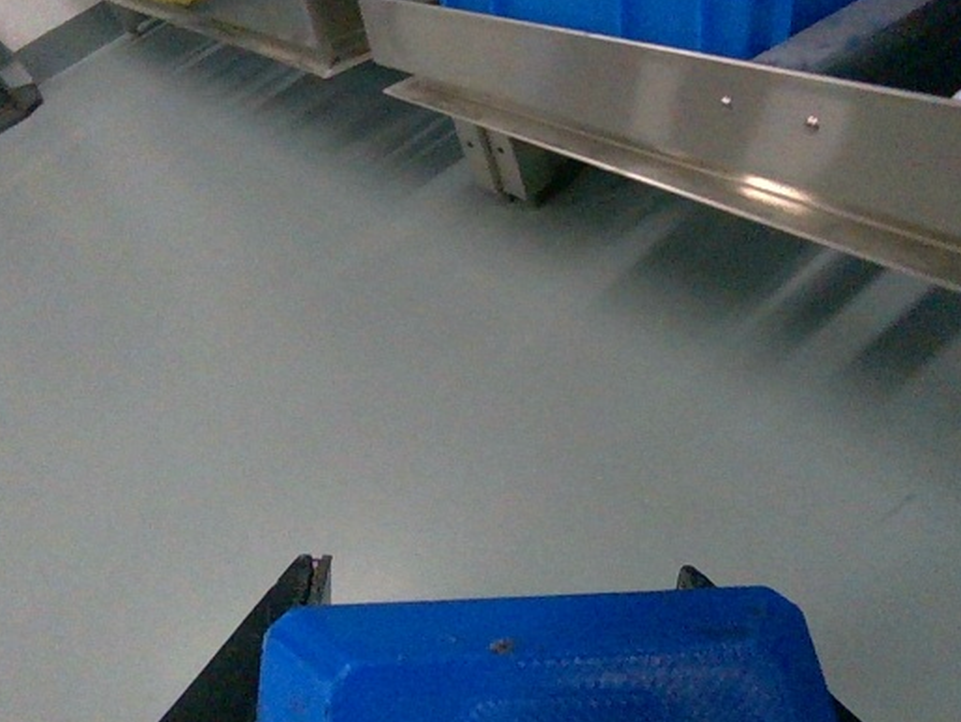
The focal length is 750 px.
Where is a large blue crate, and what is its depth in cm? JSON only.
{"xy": [675, 707], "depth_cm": 6.4}
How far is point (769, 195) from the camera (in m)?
0.495
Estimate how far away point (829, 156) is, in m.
0.449
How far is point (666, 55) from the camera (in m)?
0.509
